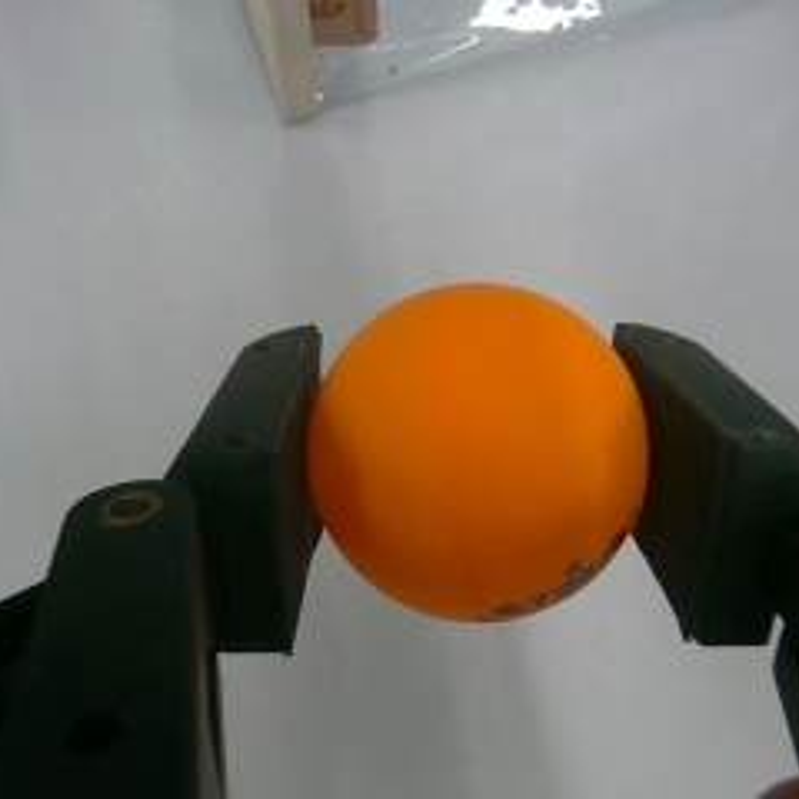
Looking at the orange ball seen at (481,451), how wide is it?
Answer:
4.1 centimeters
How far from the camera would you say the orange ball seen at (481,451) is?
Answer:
8.1 centimeters
